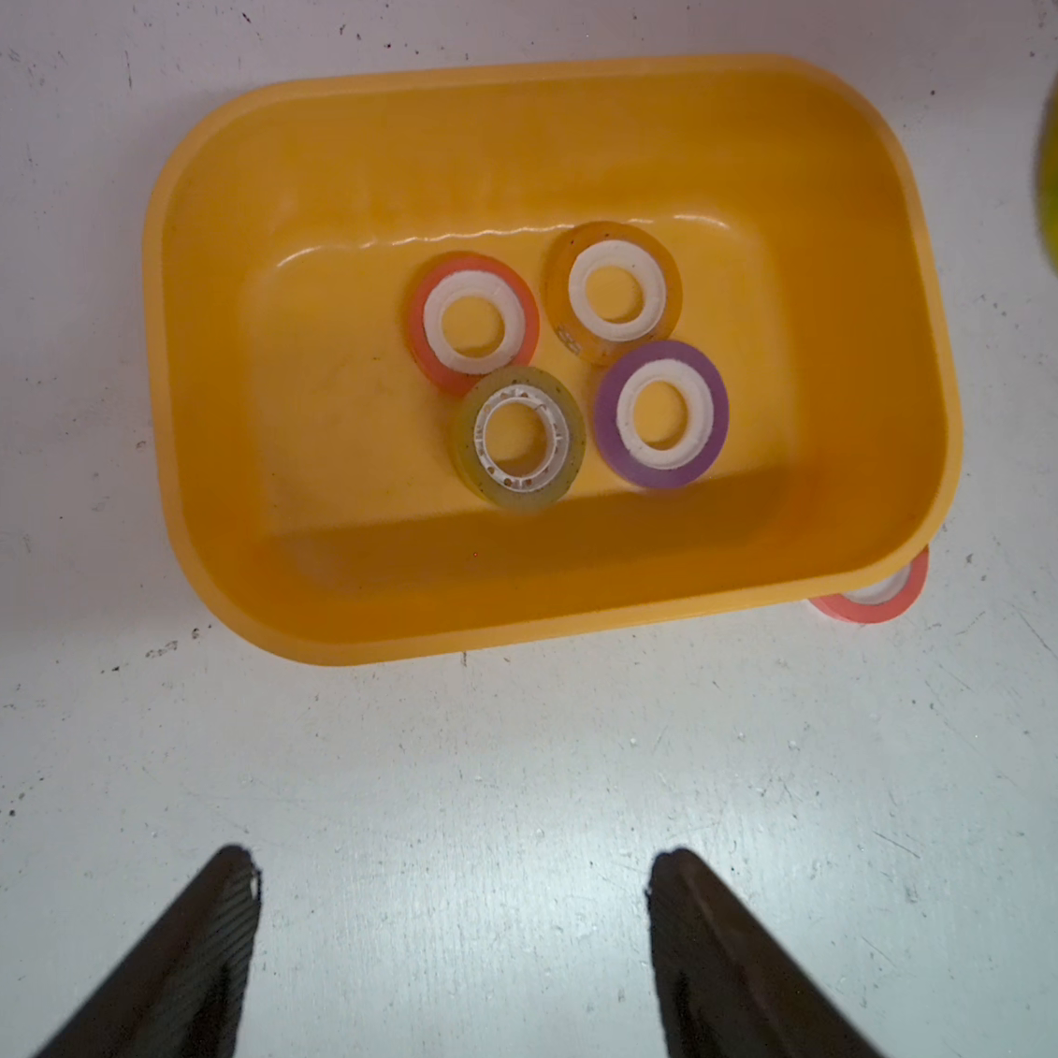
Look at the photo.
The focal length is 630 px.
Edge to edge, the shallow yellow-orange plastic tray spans 16.6 cm.
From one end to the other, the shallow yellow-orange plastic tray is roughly 24.3 cm.
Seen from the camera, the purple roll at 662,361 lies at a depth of 24.6 cm.
